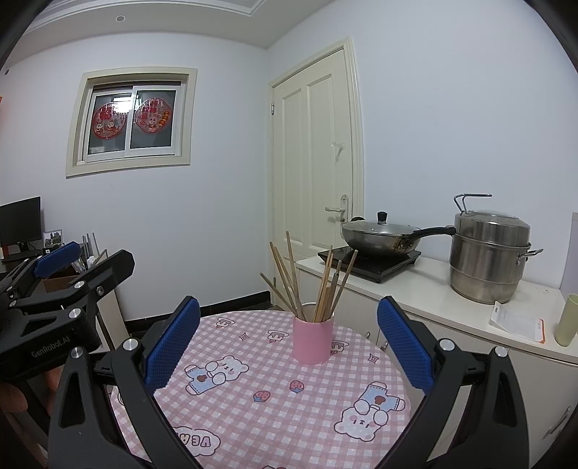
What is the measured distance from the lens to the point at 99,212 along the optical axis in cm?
118.3

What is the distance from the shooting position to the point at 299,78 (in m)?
1.393

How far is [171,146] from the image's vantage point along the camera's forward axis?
1.491 m

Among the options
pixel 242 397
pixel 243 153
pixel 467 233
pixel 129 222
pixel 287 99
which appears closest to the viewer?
pixel 242 397

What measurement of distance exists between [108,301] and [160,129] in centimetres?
130.6

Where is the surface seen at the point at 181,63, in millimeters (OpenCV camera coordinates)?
(-878, -1429, 1285)

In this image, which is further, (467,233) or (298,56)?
(298,56)

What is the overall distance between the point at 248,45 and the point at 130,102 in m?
1.222

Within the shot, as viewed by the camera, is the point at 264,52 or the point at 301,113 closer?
the point at 301,113

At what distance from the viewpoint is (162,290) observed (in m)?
1.532

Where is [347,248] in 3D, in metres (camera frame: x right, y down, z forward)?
(0.241, 0.054, 0.878)

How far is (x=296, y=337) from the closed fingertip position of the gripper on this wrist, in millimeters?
323

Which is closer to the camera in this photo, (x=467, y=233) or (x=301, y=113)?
(x=467, y=233)

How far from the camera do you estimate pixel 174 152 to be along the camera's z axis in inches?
59.46

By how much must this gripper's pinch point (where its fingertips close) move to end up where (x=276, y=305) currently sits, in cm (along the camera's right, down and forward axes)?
(-10.9, 61.2, 188.8)

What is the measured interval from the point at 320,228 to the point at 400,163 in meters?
0.680

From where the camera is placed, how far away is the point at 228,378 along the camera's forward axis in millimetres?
352

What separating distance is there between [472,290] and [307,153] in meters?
1.297

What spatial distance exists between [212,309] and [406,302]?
1.671 metres

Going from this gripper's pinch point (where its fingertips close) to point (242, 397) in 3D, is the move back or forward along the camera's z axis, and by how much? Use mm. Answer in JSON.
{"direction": "forward", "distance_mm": 178}

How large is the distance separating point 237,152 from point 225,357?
1641 millimetres

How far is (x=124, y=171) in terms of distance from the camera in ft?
4.118

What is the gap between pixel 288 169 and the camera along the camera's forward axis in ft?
5.437

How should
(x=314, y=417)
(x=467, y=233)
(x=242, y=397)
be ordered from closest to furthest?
(x=314, y=417), (x=242, y=397), (x=467, y=233)

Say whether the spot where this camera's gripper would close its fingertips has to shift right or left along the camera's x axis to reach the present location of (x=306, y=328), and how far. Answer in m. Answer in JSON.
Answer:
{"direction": "right", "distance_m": 0.033}

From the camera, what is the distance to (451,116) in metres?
0.659

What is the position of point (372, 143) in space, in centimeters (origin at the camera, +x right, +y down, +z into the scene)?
(43.8, -48.0, 103.4)
